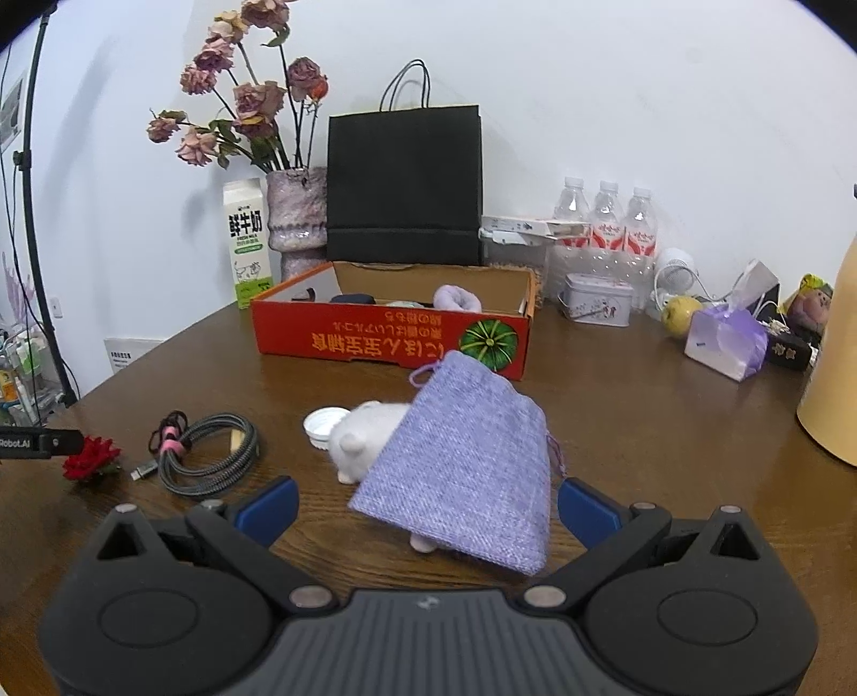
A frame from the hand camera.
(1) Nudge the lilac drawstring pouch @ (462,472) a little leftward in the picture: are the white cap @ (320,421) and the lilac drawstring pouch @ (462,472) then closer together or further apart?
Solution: Closer together.
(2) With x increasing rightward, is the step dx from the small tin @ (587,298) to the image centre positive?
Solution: No.
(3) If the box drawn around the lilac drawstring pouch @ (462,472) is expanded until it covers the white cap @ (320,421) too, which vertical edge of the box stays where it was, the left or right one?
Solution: Right.
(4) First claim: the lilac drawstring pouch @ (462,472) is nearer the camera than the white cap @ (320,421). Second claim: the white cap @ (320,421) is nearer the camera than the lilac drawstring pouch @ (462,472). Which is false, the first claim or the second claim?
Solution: The second claim.
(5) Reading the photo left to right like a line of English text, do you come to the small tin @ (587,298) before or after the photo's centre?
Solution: After.
